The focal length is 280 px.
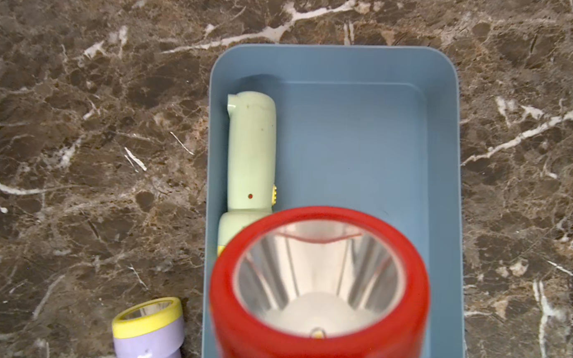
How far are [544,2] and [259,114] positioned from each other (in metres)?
0.280

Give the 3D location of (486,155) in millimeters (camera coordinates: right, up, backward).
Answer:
(179, 20, -230)

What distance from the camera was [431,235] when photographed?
223mm

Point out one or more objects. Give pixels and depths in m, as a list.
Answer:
- blue-grey tray [353, 70]: 0.234 m
- red flashlight [319, 354]: 0.050 m

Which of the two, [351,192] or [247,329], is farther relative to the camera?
[351,192]

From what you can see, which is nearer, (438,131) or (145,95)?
(438,131)

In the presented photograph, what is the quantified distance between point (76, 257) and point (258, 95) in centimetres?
20.4

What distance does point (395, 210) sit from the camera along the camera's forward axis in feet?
0.758

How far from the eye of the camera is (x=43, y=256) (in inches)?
10.39

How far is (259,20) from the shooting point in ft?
0.867

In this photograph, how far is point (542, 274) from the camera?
21.4 cm

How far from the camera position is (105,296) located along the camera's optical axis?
0.255 meters

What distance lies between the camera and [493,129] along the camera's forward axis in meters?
0.231

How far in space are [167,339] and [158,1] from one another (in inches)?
10.54

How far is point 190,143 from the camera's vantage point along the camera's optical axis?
0.853 feet

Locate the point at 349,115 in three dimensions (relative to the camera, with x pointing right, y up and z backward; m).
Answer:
(0.058, 0.052, -0.244)

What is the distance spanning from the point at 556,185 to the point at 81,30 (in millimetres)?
445

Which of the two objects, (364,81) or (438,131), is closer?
(438,131)
